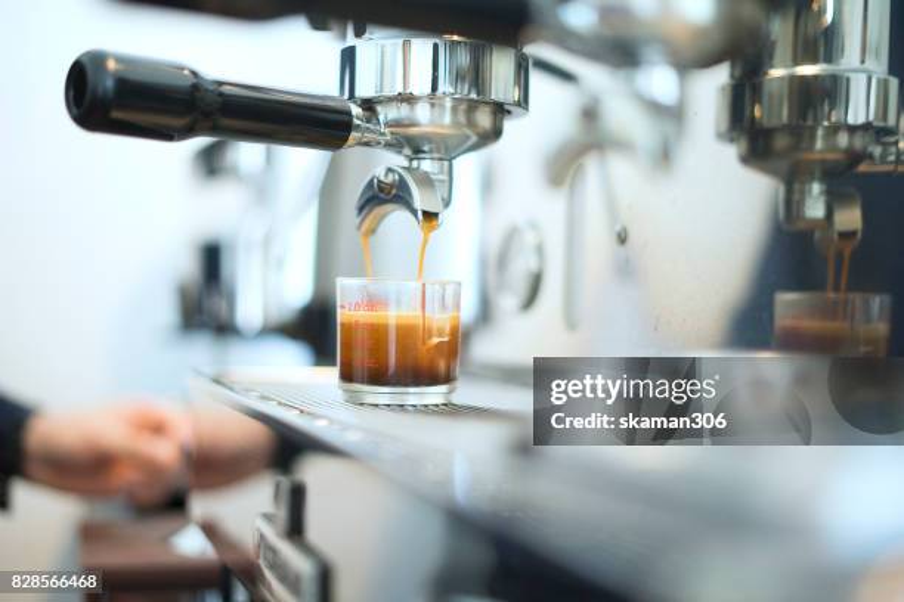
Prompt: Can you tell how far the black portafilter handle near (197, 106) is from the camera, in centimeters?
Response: 64.3cm

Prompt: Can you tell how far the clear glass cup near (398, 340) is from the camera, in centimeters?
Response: 73.5cm

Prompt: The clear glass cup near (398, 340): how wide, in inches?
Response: 2.3in

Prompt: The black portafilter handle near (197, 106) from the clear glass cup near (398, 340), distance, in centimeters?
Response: 15.4cm

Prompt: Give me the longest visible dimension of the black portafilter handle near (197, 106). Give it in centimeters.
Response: 11.5cm

